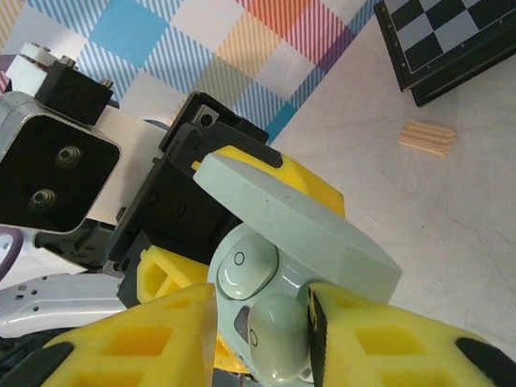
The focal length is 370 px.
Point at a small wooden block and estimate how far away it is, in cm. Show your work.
Pixel: (428, 137)
Endpoints: (401, 130), (453, 144)
Apparent span = √((453 − 401)² + (144 − 130)²) = 54 px
Physical span ≈ 6.2 cm
Depth = focal length × physical span / apparent span = 370 × 6.2 / 54 = 42.5 cm
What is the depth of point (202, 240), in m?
0.181
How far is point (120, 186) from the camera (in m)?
0.173
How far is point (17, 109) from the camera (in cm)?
11.7
